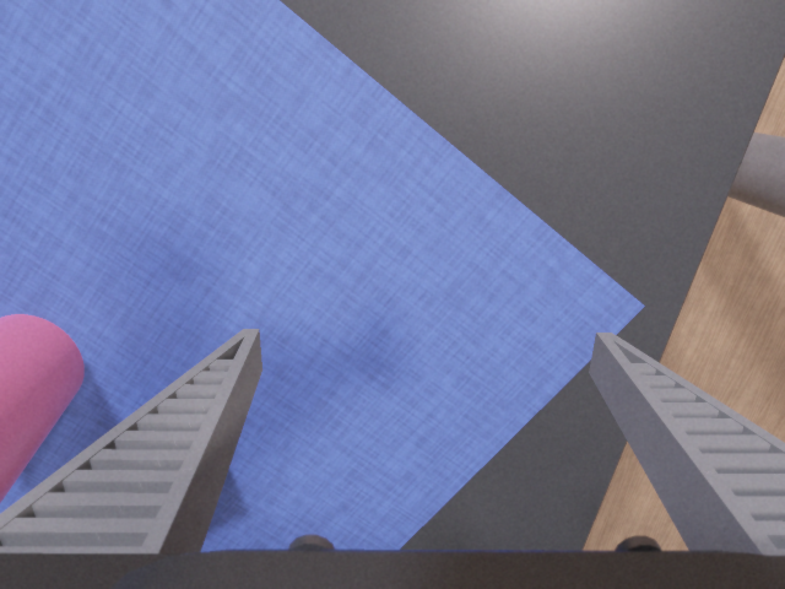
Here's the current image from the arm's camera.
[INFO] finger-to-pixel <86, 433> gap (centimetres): 25.6
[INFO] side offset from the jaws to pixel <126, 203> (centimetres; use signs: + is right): -12.6
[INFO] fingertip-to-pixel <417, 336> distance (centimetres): 16.5
